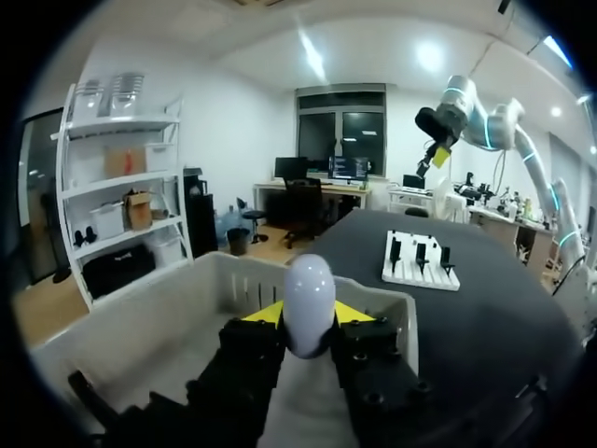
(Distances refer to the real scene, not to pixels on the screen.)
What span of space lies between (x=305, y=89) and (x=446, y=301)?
12.899 ft

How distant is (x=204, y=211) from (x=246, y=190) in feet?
3.243

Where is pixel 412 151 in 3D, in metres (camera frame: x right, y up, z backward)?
(1.634, 1.188, -2.567)

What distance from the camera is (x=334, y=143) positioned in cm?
323.2

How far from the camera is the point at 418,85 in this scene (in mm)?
2088

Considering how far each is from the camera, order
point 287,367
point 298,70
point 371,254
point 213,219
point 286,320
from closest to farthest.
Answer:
point 286,320 < point 287,367 < point 371,254 < point 213,219 < point 298,70

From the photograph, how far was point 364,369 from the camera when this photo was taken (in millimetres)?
57

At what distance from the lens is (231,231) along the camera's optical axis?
7.159ft

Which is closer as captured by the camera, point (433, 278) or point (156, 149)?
point (433, 278)

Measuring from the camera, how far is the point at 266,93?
268.7 centimetres

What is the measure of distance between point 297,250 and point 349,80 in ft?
9.136

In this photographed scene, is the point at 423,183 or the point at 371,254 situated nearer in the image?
the point at 371,254

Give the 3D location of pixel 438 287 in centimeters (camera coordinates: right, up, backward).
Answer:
(23.1, -10.3, -27.7)

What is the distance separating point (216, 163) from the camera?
2.195 meters

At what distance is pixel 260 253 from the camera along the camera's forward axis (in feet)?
7.270

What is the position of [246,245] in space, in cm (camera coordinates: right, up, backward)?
(-69.8, -20.3, -218.3)

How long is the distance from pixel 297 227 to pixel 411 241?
2.710 m

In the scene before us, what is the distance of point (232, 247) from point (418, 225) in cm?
194.2

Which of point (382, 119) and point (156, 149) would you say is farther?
point (382, 119)

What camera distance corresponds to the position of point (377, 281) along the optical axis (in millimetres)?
315

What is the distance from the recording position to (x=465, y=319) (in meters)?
0.189

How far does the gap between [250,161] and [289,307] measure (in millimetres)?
2953

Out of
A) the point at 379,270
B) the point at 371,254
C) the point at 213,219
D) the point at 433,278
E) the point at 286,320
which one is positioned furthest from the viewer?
the point at 213,219
